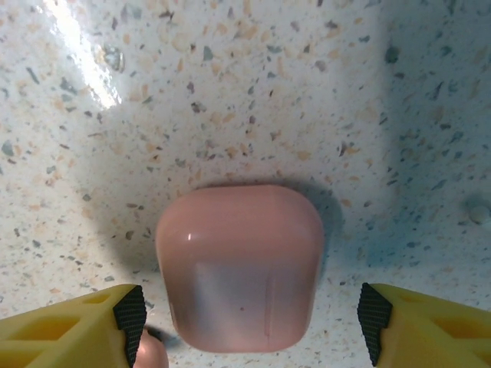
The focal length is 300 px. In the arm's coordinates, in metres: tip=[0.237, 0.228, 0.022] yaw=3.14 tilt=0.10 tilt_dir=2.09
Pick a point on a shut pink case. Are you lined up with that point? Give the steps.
Shut pink case: pixel (239, 264)
Where the gripper would land: (251, 298)
Error right in the image ≈ -0.003 m
Error up in the image ≈ 0.023 m
Image right, in the arm's axes = (cos(yaw), sin(yaw)) = (cos(3.14), sin(3.14)) = (-1.000, 0.002)
Image up, in the arm's axes = (-sin(yaw), cos(yaw)) = (-0.002, -1.000)
Move = error right * image right + error up * image up = -0.003 * (-1.000, 0.002) + 0.023 * (-0.002, -1.000) = (0.003, -0.023) m
New position = tip + move = (0.237, 0.228) + (0.003, -0.023) = (0.240, 0.205) m
Distance to move = sqrt(0.003^2 + (-0.023)^2) = 0.023 m
Lined up (within 0.02 m)? 0.023 >= 0.02, so no
